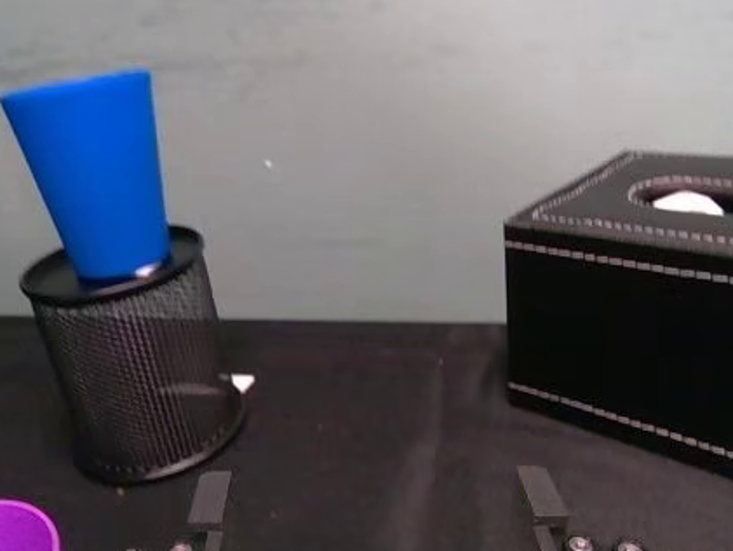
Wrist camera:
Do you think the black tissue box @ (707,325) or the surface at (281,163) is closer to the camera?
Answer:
the black tissue box @ (707,325)
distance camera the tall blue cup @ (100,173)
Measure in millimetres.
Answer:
270mm
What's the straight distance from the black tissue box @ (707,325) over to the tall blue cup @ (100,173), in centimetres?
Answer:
23.9cm
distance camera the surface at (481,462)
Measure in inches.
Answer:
11.8in
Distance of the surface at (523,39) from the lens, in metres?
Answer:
0.592m
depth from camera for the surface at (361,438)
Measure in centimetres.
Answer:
32.5cm
